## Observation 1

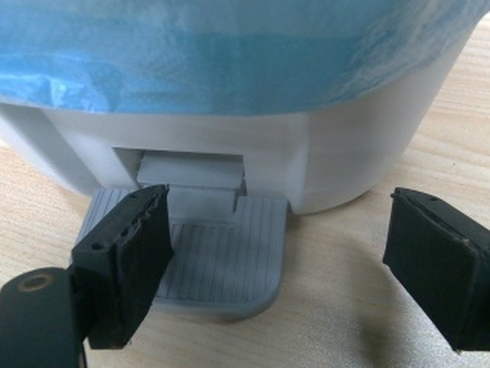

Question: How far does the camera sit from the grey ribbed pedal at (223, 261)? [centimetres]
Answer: 10.8 cm

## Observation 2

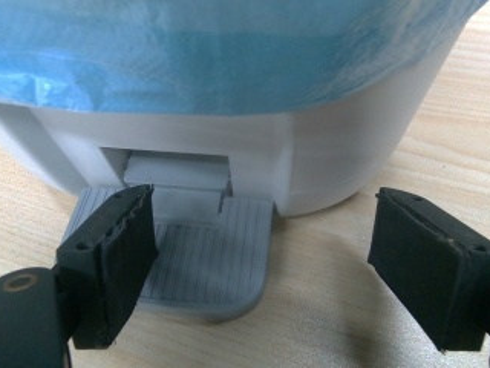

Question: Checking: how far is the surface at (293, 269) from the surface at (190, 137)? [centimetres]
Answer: 5.9 cm

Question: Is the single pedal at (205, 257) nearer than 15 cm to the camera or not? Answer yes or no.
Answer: yes

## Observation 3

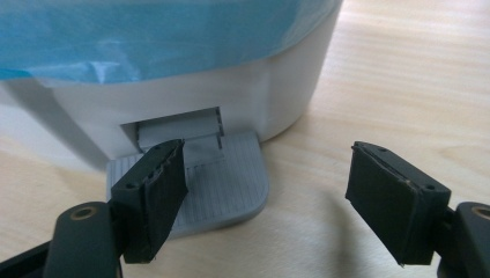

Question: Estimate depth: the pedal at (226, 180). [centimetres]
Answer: 9.7 cm

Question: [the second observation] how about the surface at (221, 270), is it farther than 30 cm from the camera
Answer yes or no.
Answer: no

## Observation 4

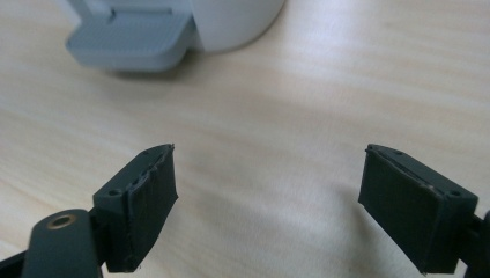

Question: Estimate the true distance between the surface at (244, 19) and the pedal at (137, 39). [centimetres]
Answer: 6.3 cm

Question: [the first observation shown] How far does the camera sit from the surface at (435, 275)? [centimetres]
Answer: 7.3 cm

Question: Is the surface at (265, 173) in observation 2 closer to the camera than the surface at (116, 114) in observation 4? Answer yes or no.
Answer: yes

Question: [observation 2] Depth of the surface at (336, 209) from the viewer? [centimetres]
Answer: 12.9 cm

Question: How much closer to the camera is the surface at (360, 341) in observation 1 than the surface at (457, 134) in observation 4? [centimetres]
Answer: 2.2 cm

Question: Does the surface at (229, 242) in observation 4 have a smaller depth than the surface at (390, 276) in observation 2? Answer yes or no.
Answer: no

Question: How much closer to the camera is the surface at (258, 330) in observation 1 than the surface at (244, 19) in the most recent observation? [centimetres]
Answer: 4.5 cm

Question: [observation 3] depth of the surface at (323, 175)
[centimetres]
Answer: 12.5 cm

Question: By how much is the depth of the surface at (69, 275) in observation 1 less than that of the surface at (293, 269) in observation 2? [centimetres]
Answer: 5.4 cm

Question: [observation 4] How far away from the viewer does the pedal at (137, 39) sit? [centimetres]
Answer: 13.1 cm

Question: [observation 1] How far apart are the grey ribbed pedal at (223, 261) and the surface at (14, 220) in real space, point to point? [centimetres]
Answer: 9.1 cm

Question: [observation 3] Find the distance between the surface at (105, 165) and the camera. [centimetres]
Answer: 11.2 cm

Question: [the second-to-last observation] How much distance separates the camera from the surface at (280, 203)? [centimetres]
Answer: 11.8 cm

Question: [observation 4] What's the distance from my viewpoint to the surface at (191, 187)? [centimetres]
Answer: 12.4 cm

